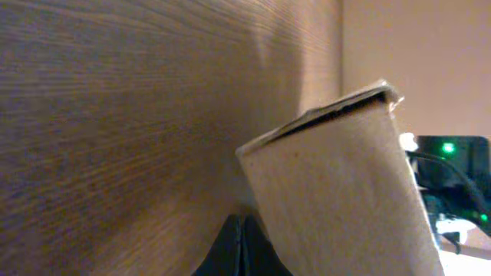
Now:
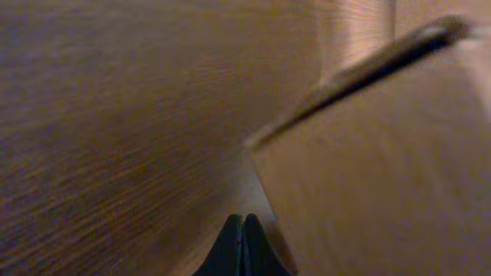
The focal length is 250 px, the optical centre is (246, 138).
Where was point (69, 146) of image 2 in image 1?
[136, 109]
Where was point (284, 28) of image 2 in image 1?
[260, 54]
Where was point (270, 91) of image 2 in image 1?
[249, 99]
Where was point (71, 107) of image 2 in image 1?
[139, 85]
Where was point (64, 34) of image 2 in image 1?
[140, 41]
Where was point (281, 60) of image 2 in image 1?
[258, 78]
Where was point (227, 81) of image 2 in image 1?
[222, 86]
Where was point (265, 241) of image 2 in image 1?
on the gripper
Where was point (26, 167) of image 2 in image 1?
[115, 116]
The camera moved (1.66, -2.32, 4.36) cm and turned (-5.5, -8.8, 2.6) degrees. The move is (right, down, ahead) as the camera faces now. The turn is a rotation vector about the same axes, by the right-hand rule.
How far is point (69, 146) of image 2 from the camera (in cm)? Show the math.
In image 1: (136, 109)
Lens distortion: small
Without the rotation = (136, 109) rotated by (5.5, 8.8, -2.6) degrees = (176, 91)
Shift in x = 176 − 69 = 107 px
Pixels from centre = 176 − 246 = -70 px
Depth = (focal length × move right − pixels from centre × move ahead) ÷ shift = (250 × 1.66 − (-70) × 4.36) ÷ 107 = (415 − (-305.2)) ÷ 107 = 720.2 ÷ 107 = 6.7 cm
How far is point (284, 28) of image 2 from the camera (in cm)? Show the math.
In image 1: (260, 54)
Lens distortion: small
Without the rotation = (260, 54) rotated by (5.5, 8.8, -2.6) degrees = (296, 23)
Shift in x = 296 − 284 = 12 px
Pixels from centre = 296 − 246 = 50 px
Depth = (focal length × move right − pixels from centre × move ahead) ÷ shift = (250 × 1.66 − 50 × 4.36) ÷ 12 = (415 − 218) ÷ 12 = 197 ÷ 12 = 16.4 cm
